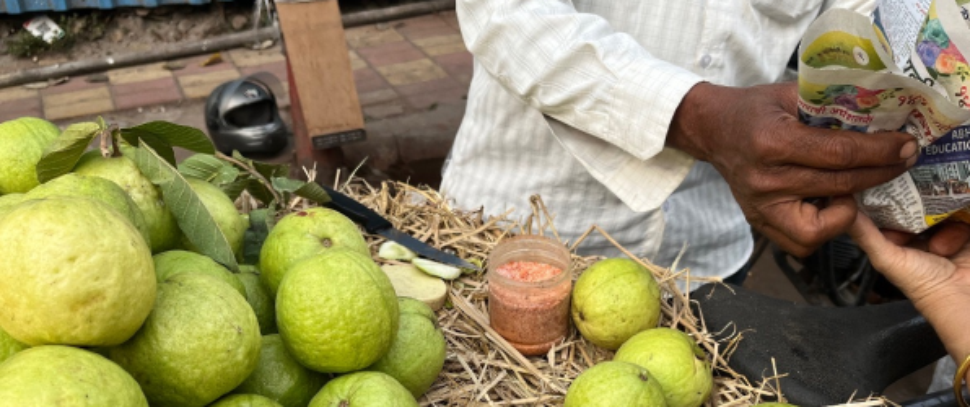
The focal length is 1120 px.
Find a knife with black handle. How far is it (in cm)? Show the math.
Location: (389, 230)
Opposite edges: (321, 186), (480, 269)
Apparent size = sqrt((480 - 321)^2 + (269 - 186)^2) = 179 px
Physical size ≈ 23.5 cm
Distance = focal length * physical size / apparent size = 1120 * 23.5 / 179 = 147.0 cm
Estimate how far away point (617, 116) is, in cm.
138.0
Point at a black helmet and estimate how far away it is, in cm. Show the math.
Location: (244, 118)
Opposite edges: (212, 91), (282, 148)
Apparent size = sqrt((282 - 212)^2 + (148 - 91)^2) = 90 px
Physical size ≈ 23.0 cm
Distance = focal length * physical size / apparent size = 1120 * 23.0 / 90 = 286.2 cm
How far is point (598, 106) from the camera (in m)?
1.387
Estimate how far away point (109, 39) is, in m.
3.747
